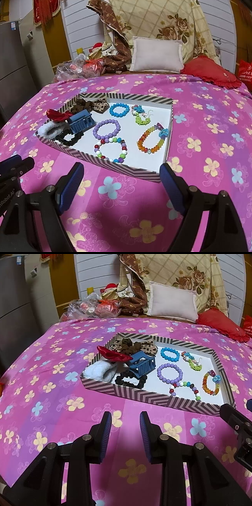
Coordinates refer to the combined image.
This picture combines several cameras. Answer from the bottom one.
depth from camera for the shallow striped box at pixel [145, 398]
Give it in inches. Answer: 8.4 in.
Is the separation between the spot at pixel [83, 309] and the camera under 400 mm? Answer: No
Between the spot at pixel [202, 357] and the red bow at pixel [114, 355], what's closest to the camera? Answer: The red bow at pixel [114, 355] is in front.
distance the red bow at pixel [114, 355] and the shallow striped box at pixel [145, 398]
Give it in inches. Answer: The distance is about 4.3 in.
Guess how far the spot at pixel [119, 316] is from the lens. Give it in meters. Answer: The spot at pixel [119, 316] sits about 0.827 m away.
